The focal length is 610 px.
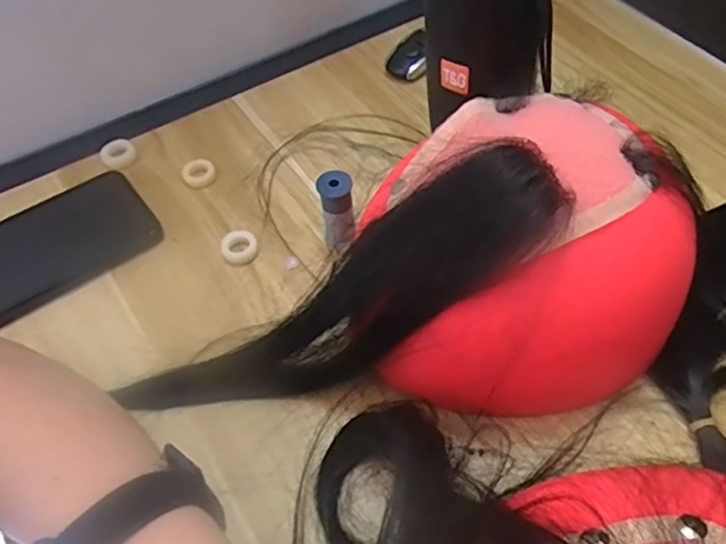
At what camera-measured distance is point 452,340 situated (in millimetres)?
274

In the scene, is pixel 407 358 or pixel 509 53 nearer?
pixel 407 358

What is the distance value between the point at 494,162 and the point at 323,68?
0.300 meters

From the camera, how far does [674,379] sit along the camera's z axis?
13.06 inches

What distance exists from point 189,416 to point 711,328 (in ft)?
1.008

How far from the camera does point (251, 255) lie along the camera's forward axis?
1.341 feet

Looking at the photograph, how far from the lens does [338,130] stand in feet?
1.560

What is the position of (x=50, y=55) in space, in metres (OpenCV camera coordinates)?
(-0.194, -0.135, 0.398)

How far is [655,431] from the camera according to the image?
31.7 centimetres

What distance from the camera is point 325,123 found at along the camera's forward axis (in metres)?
0.480

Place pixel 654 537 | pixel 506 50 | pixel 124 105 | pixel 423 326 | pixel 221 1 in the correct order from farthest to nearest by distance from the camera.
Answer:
pixel 124 105 → pixel 221 1 → pixel 506 50 → pixel 423 326 → pixel 654 537

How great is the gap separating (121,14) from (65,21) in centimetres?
3.4

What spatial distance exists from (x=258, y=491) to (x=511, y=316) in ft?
0.529

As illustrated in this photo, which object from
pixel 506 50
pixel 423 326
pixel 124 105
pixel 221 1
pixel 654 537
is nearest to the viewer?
pixel 654 537

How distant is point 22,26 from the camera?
356 mm

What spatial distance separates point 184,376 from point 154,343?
0.034 m

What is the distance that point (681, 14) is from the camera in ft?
1.794

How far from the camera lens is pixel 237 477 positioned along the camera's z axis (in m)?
0.325

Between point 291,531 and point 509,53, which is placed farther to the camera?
point 509,53

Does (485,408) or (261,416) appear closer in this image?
(485,408)

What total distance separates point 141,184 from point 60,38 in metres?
0.108

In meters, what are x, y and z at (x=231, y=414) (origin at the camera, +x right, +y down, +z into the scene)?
(-0.071, 0.078, 0.343)

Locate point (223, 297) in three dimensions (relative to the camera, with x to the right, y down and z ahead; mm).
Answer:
(-87, 16, 391)
